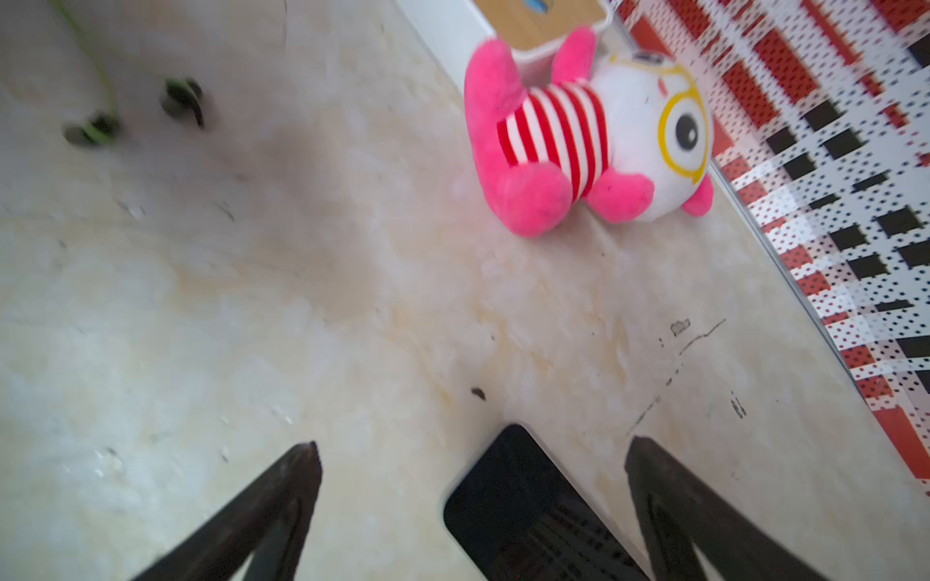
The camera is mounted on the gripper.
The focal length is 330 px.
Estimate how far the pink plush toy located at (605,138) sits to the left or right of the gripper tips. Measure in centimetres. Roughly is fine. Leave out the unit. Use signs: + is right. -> 9
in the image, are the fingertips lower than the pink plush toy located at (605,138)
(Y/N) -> Y.
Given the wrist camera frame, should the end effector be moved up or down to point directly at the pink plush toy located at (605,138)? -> up
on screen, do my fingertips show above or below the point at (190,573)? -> Above.
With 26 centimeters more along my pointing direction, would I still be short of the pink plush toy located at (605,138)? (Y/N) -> N.
